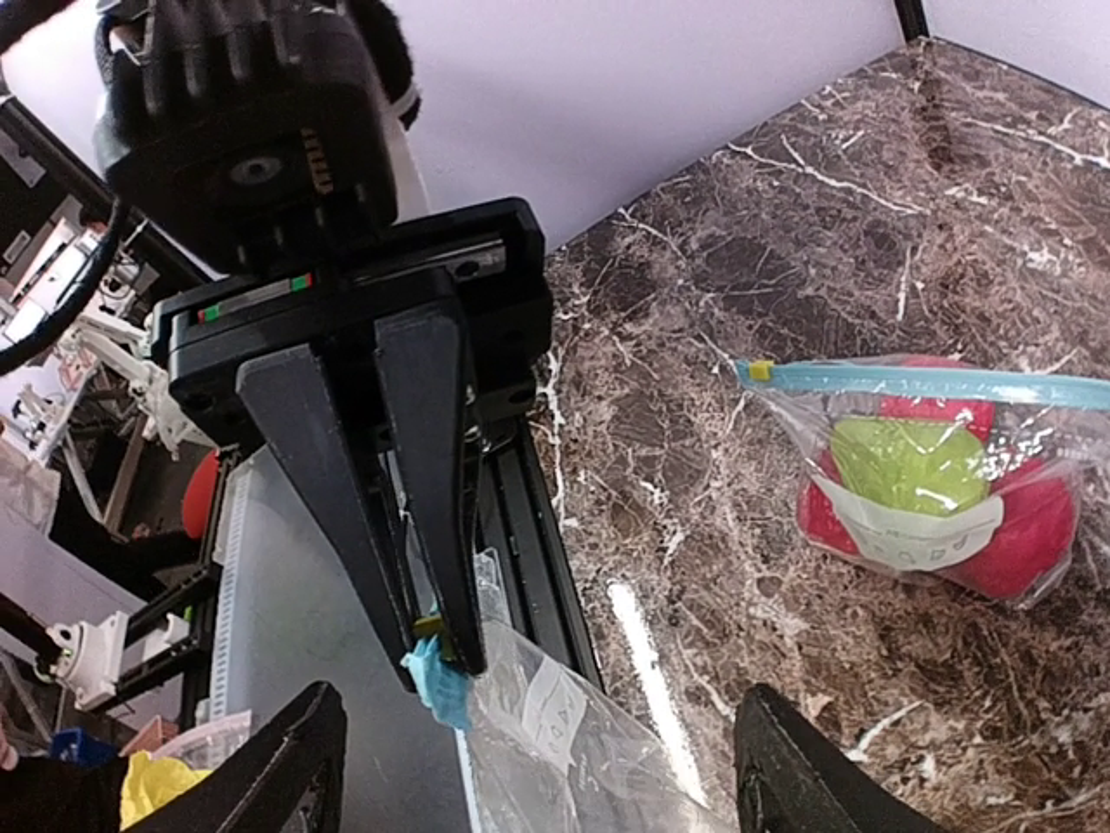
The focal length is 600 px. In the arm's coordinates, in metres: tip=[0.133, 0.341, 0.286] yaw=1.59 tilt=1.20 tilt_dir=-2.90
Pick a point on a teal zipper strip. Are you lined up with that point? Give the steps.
Teal zipper strip: at (803, 377)
Going straight down, the gripper lands at: (790, 776)
Error right in the picture ≈ 0.065 m
Error up in the picture ≈ 0.174 m
Picture right, in the arm's axes = (cos(yaw), sin(yaw)) = (cos(1.59), sin(1.59)) = (-0.019, 1.000)
Picture up, in the arm's axes = (-sin(yaw), cos(yaw)) = (-1.000, -0.019)
Move = error right × picture right + error up × picture up = 0.065 × (-0.019, 1.000) + 0.174 × (-1.000, -0.019) = (-0.175, 0.062) m
New position = tip + move = (0.133, 0.341) + (-0.175, 0.062) = (-0.042, 0.403) m
Distance to move = √((-0.175)² + 0.062²) = 0.186 m
Lined up (within 0.02 m)? 0.186 ≥ 0.02, so no
